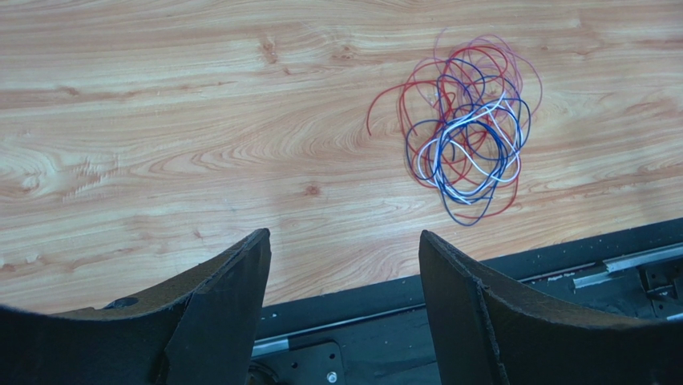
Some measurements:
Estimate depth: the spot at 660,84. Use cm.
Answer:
about 49.5 cm
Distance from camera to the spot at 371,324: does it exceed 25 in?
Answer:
no
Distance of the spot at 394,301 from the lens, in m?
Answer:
about 0.401 m
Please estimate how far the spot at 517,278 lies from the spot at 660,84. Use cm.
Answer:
about 36.3 cm
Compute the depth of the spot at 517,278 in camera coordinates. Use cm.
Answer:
about 43.1 cm
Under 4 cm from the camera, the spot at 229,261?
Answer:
no
